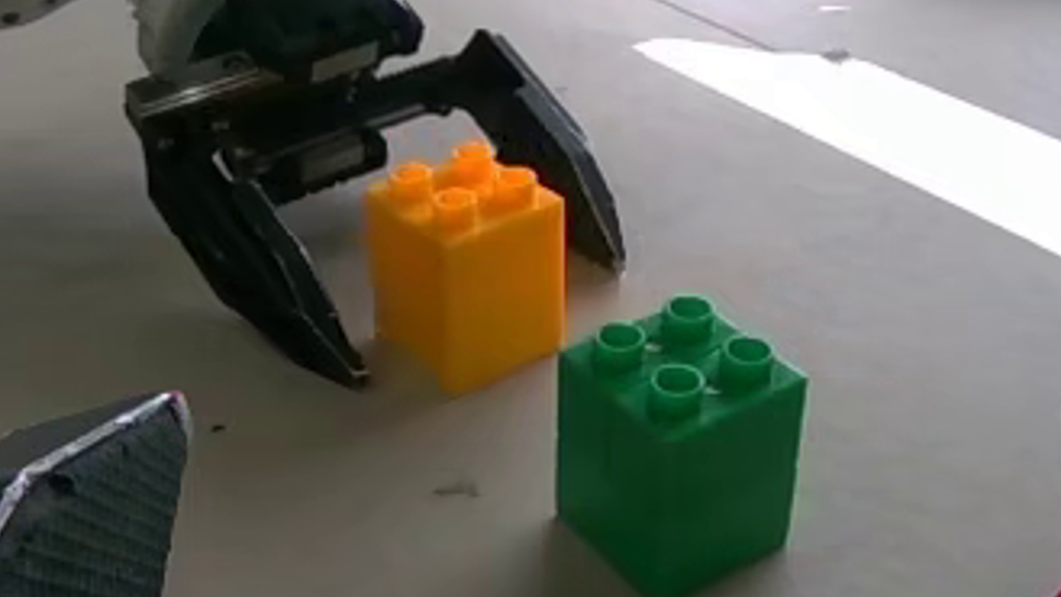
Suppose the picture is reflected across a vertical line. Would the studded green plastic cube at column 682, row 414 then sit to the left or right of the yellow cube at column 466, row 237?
left
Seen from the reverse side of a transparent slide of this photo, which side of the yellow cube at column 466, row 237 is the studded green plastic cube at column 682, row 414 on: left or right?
left
